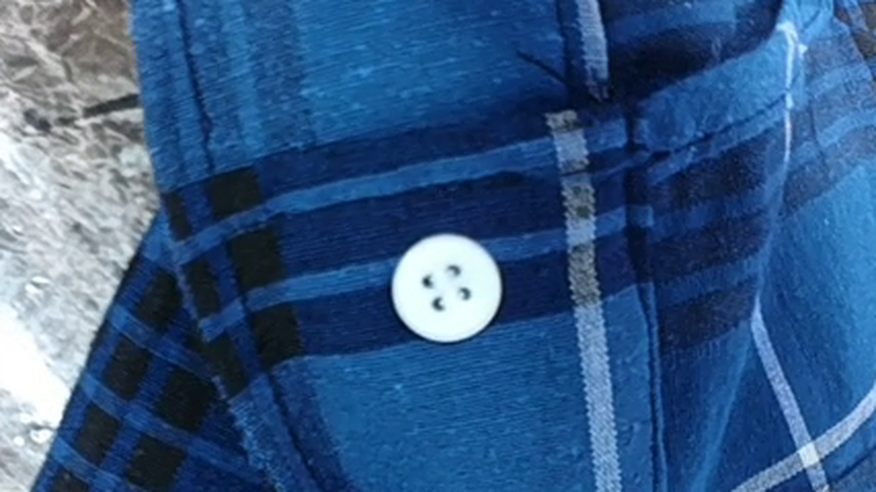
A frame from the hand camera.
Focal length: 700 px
**Question:** how wide the white button is? Reply in plain English.
**Answer:** The white button has a width of 1.3 cm.

**Question:** How far apart, point to point, are the white button at (446, 279) and the plaid cloth at (692, 37)? Reply in plain English.
**Answer:** The distance separating the white button at (446, 279) and the plaid cloth at (692, 37) is roughly 4.7 cm.

